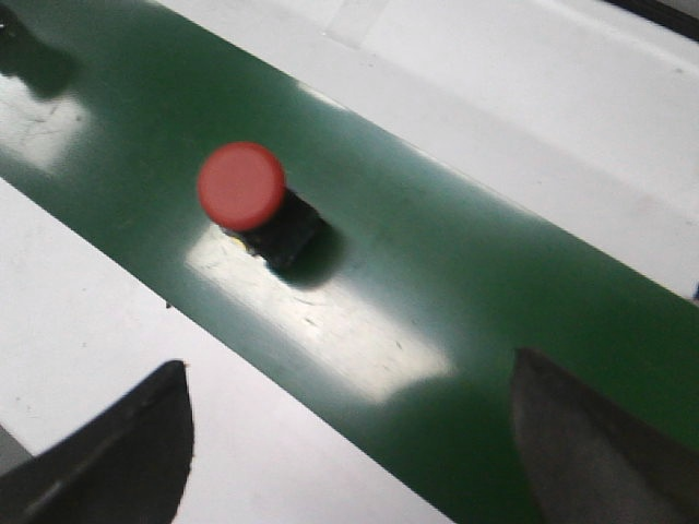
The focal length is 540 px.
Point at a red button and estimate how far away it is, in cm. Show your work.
Pixel: (241, 190)
Endpoints: (241, 142), (241, 230)
Apparent size = 230 - 142 = 88 px
True size ≈ 3.9 cm
Distance from the camera = focal length × true size / apparent size = 540 × 3.9 / 88 = 23.9 cm
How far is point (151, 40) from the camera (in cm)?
33.9
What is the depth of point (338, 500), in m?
0.324
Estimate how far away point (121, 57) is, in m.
0.339
